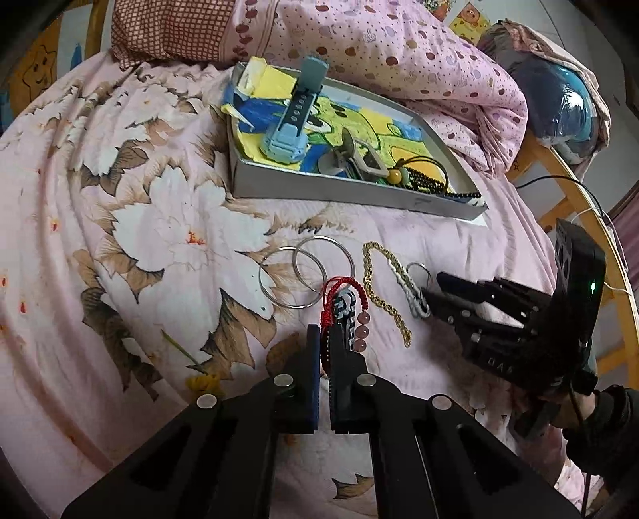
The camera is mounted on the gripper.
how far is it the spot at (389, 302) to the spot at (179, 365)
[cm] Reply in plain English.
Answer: It comes to 14.5 cm.
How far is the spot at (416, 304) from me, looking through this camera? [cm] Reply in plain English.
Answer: The camera is 18.8 cm from the spot at (416, 304).
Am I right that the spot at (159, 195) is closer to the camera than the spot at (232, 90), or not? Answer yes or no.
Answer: yes
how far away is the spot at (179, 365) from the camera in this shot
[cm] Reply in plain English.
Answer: Looks like 10.0 cm.
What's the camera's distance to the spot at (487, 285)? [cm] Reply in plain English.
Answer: Depth: 19.2 cm.
